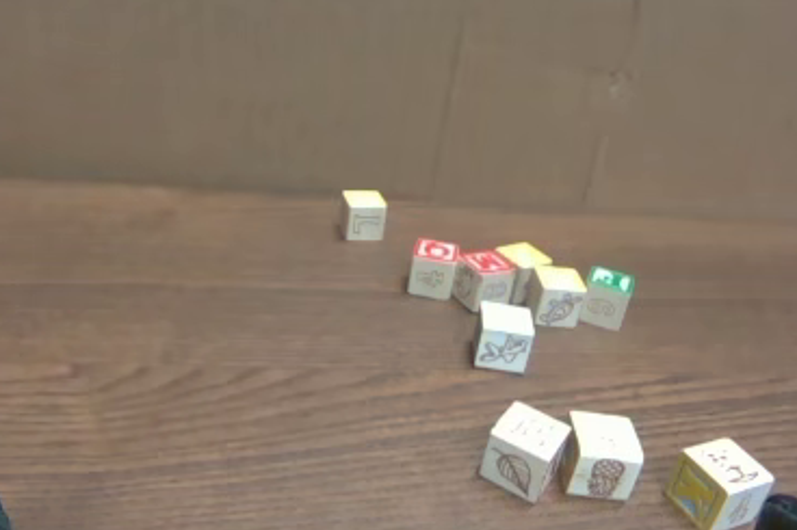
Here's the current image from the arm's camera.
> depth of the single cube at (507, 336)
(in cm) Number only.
41.0
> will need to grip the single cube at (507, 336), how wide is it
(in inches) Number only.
1.2
